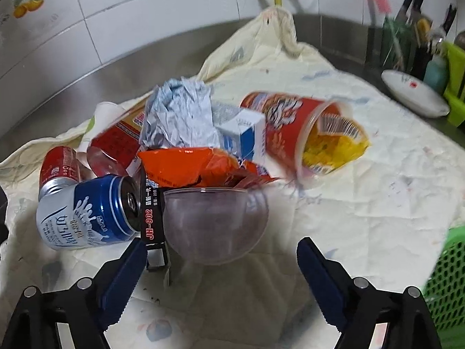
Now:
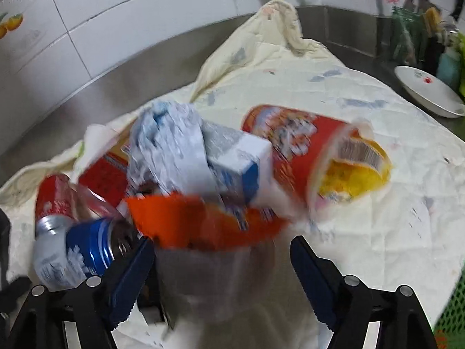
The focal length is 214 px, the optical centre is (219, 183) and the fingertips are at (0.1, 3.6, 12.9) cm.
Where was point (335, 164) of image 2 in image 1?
[319, 137]
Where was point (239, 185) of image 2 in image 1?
[237, 147]
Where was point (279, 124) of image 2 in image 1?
[273, 103]
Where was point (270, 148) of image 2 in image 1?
[264, 120]
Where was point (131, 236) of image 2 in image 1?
[135, 195]
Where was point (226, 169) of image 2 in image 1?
[227, 132]
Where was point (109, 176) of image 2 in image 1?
[120, 141]
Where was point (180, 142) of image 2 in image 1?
[191, 108]
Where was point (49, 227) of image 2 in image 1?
[56, 188]
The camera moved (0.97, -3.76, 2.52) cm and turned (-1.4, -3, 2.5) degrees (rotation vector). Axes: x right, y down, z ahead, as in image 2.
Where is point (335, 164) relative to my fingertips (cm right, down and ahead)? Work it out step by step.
Same point in image 1: (319, 137)
Lens distortion: too large to triangulate
Estimated depth ~ 15.9 cm
Right of the camera ~ 9.7 cm
Down from the camera ~ -1.6 cm
From the fingertips = (right, down, depth) - fingertips = (9.7, -1.6, 15.9) - (0.1, 3.6, 12.9) = (9.6, -5.2, 3.0) cm
Is that point where the fingertips would close? no
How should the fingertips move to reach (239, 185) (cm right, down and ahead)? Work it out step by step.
Same point in image 1: (237, 147)
Lens distortion: small
With the camera's turn undone = (237, 147) rotated by (1.4, 3, -2.5) degrees = (247, 140)
Parallax in y = 140 - 185 = -45 px
Pixels from centre = 140 - 183 = -43 px
Depth = (focal length * move down - pixels from centre * move ahead) / parallax = (214 * (-3.76) - (-43) * 2.52) / (-45) = (-804.64 - (-108.36)) / (-45) = -696.28 / (-45) = 15.5 cm
Right of the camera = (x - centre x) * depth / focal length = (239 - 219) * 15.5 / 214 = 1.4 cm
Down from the camera = (y - centre y) * depth / focal length = (185 - 183) * 15.5 / 214 = 0.1 cm
From the fingertips = (right, down, depth) - fingertips = (1.4, 0.1, 15.5) - (0.1, 3.6, 12.9) = (1.3, -3.5, 2.6) cm
Is that point where the fingertips would close? no
